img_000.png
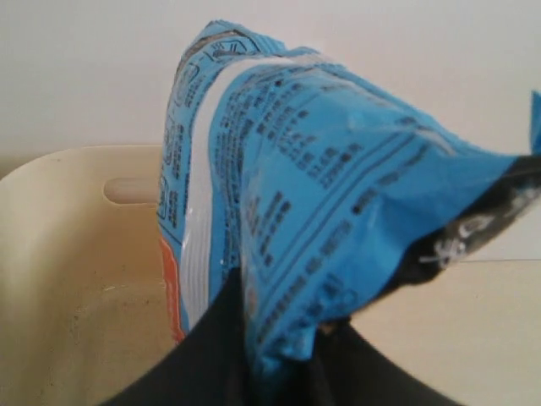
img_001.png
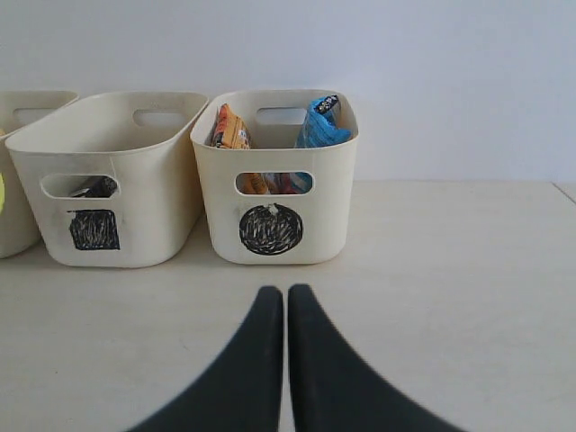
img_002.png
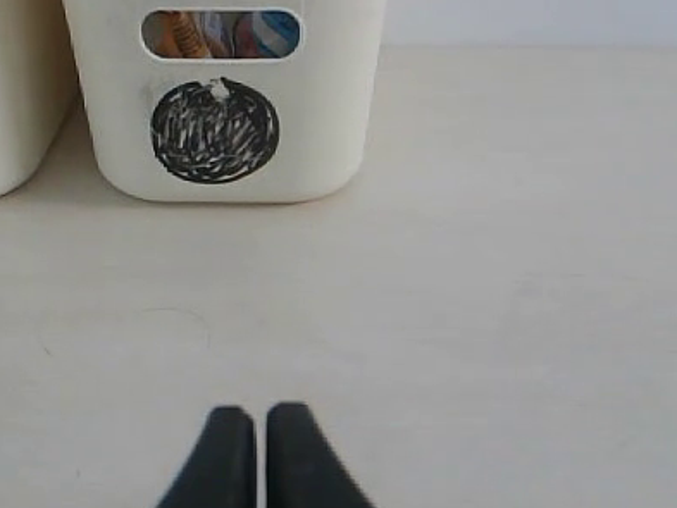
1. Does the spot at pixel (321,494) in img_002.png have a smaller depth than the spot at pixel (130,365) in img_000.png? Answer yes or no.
yes
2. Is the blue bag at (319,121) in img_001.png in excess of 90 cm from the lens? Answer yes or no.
no
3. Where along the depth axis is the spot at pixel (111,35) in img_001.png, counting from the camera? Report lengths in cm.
63 cm
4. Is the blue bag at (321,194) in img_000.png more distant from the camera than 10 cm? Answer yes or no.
no
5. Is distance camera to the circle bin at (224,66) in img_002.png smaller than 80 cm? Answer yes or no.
yes
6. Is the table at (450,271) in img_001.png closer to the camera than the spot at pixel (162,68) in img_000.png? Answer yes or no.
no
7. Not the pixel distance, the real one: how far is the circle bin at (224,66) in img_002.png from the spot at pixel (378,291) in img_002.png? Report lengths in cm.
14 cm
